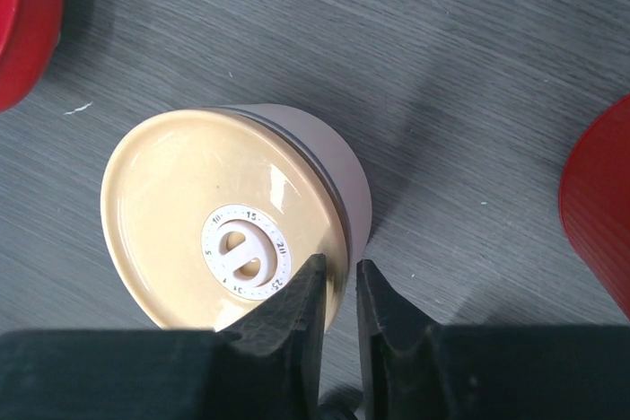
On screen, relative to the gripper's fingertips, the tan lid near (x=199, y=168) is higher.
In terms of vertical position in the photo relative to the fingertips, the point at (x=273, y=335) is further down.
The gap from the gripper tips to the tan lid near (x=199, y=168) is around 6.7 centimetres.
